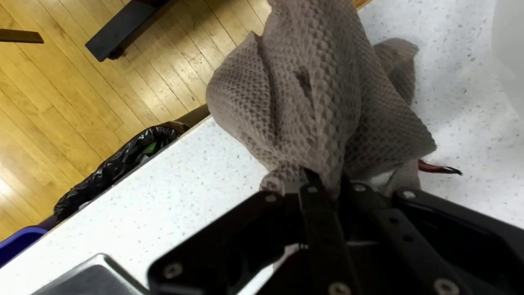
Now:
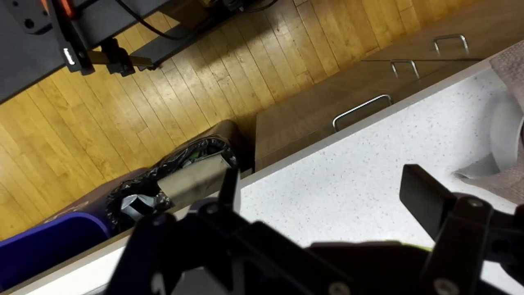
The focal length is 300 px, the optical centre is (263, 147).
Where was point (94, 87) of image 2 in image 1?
[60, 87]
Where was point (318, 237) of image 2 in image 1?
hidden
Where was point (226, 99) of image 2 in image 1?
[202, 81]
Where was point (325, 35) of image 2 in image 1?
out of view
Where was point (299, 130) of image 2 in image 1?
hidden
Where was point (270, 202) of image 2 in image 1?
[157, 205]
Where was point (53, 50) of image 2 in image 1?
out of view
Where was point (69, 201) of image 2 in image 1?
hidden
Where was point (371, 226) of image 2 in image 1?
hidden
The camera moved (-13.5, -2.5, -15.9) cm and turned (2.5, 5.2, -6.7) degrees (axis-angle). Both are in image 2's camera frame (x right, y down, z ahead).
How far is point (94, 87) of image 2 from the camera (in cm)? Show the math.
Match in image 1: (60, 87)
Lens distortion: small
Corrected for the turn = (60, 87) rotated by (-2.5, -5.2, 6.7) degrees = (28, 71)
Shift in x = 28 − 94 = -66 px
Pixels from centre = 28 − 263 = -235 px
Depth = (focal length × move right − pixels from centre × move ahead) / shift = (300 × (-13.5) − (-235) × (-15.9)) / (-66) = (-4050 − 3736.5) / (-66) = -7786.5 / (-66) = 118.0 cm
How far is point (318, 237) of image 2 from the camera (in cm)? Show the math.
Match in image 1: hidden, so can't triangulate
Depth by eye ≈ 43.1 cm
